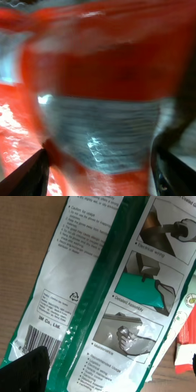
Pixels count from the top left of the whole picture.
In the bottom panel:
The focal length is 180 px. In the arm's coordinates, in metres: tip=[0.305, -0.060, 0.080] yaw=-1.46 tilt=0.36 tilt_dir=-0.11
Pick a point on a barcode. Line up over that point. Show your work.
Barcode: at (42, 340)
Going straight down, the gripper lands at: (113, 326)
Error right in the image ≈ -0.065 m
Error up in the image ≈ -0.017 m
Image right, in the arm's axes = (cos(yaw), sin(yaw)) = (cos(-1.46), sin(-1.46)) = (0.111, -0.994)
Image up, in the arm's axes = (-sin(yaw), cos(yaw)) = (0.994, 0.111)
Move = error right × image right + error up × image up = -0.065 × (0.111, -0.994) + (-0.017) × (0.994, 0.111) = (-0.024, 0.063) m
New position = tip + move = (0.305, -0.060) + (-0.024, 0.063) = (0.281, 0.003) m
Distance to move = √((-0.024)² + 0.063²) = 0.067 m
Lined up before the move (within 0.02 m)? 0.067 ≥ 0.02, so no
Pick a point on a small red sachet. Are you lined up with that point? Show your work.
Small red sachet: at (190, 343)
Going straight down, the gripper lands at: (113, 326)
Error right in the image ≈ 0.082 m
Error up in the image ≈ -0.025 m
Image right, in the arm's axes = (cos(yaw), sin(yaw)) = (cos(-1.46), sin(-1.46)) = (0.111, -0.994)
Image up, in the arm's axes = (-sin(yaw), cos(yaw)) = (0.994, 0.111)
Move = error right × image right + error up × image up = 0.082 × (0.111, -0.994) + (-0.025) × (0.994, 0.111) = (-0.016, -0.084) m
New position = tip + move = (0.305, -0.060) + (-0.016, -0.084) = (0.289, -0.144) m
Distance to move = √((-0.016)² + (-0.084)²) = 0.086 m
Lined up (within 0.02 m)? 0.086 ≥ 0.02, so no
